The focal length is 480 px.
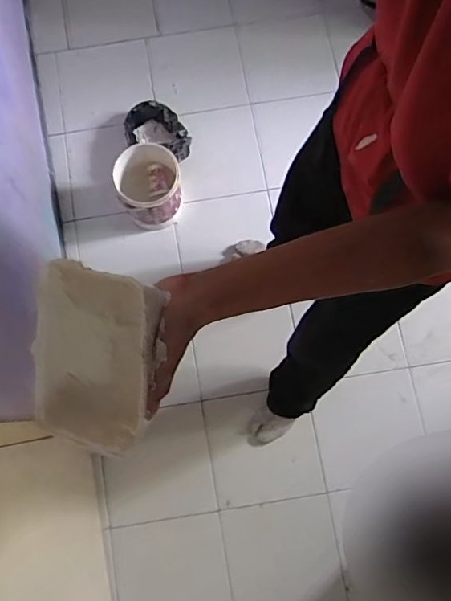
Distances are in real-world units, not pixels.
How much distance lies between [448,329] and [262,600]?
94.1cm

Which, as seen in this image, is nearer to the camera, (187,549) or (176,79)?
(187,549)

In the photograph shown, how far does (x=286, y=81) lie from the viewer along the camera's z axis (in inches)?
64.62

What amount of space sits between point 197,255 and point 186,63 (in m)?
0.678

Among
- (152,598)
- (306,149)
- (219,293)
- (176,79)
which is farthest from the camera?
(176,79)

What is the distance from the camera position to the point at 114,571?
4.063 ft

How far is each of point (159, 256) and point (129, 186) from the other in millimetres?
222

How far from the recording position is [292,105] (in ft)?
5.332

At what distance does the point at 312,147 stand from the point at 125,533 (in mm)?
1068

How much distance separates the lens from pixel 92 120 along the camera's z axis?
5.120 feet

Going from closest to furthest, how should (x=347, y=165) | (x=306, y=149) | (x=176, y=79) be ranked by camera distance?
(x=347, y=165) → (x=306, y=149) → (x=176, y=79)

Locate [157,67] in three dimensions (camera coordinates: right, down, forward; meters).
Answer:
(-0.228, -0.779, 1.607)

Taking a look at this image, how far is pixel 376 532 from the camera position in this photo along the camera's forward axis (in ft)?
4.617

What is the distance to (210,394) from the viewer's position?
1369 millimetres

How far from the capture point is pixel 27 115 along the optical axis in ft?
4.209

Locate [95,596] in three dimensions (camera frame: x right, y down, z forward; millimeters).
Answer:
(-332, 757, 1179)

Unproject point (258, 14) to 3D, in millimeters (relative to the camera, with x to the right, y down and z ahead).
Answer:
(112, -999, 1702)

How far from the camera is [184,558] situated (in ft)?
4.186

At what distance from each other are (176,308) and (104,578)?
108.5cm

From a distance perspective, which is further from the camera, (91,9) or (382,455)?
(91,9)

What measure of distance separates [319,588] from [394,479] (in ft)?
1.215

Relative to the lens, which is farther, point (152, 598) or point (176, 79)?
point (176, 79)

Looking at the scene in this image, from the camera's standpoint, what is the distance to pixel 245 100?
1.609 m
